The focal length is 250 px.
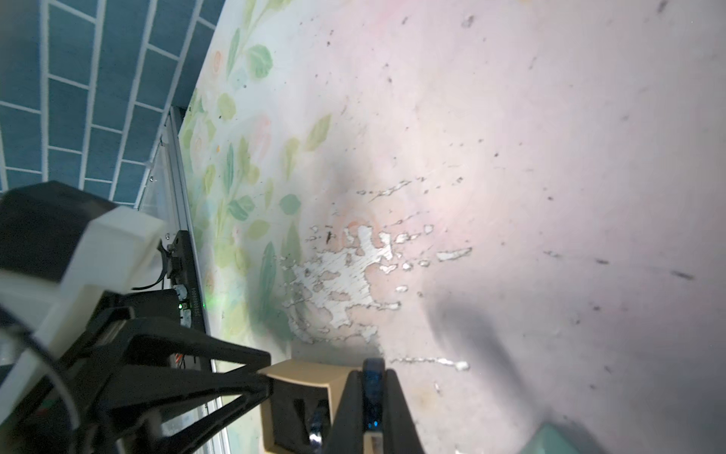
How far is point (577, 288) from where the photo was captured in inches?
3.42

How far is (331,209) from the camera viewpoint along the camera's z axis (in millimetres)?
165

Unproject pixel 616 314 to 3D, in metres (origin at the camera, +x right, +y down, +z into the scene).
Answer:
(0.079, 0.023, 0.081)

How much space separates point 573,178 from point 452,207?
4.3 cm

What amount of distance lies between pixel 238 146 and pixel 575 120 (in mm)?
261

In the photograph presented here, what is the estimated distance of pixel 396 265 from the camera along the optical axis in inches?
5.22

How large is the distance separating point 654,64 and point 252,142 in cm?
24.9

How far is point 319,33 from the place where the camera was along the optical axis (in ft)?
0.579

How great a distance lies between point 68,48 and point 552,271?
513 millimetres

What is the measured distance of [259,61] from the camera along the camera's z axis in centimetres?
22.9

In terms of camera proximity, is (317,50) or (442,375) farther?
(317,50)

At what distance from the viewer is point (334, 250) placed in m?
0.162

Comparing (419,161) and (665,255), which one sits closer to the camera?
(665,255)

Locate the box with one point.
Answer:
(303, 379)

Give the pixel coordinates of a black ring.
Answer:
(373, 386)

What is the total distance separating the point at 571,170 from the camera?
0.088m

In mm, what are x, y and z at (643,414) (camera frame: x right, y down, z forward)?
(83, 50, 76)

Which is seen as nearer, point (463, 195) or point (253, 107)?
point (463, 195)

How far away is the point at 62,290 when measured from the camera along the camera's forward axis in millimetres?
84
